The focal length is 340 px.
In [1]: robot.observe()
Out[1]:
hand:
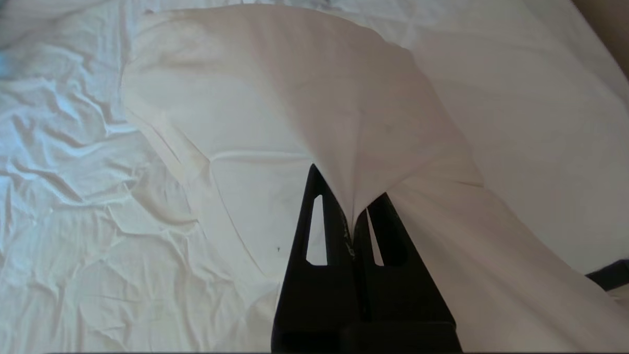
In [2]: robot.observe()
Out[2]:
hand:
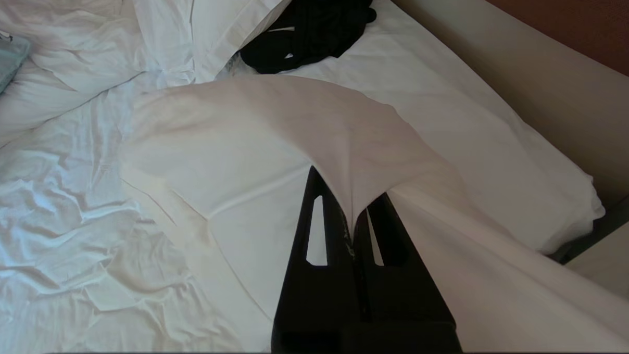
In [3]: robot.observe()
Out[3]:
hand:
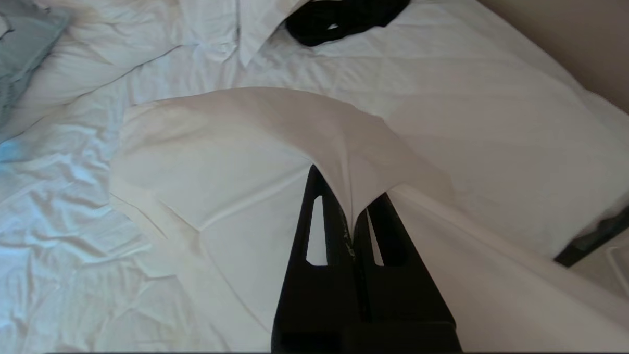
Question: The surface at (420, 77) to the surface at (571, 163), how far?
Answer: roughly 34.8 cm

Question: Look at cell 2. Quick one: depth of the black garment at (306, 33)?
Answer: roughly 87.7 cm

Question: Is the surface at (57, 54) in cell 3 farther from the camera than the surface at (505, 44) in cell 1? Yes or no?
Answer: yes

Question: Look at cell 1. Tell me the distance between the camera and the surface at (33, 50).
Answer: roughly 98.0 cm

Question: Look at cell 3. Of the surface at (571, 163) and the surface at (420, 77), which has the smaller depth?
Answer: the surface at (571, 163)

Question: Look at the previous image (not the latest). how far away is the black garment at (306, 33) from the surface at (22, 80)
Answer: roughly 87.5 cm

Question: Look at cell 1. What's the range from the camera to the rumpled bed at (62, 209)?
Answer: roughly 77.2 cm

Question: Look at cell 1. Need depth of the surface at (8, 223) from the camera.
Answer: roughly 80.0 cm

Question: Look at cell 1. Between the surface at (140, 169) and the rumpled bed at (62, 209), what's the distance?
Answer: roughly 21.7 cm

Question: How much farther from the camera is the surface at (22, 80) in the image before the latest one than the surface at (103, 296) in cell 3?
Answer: 26.9 cm

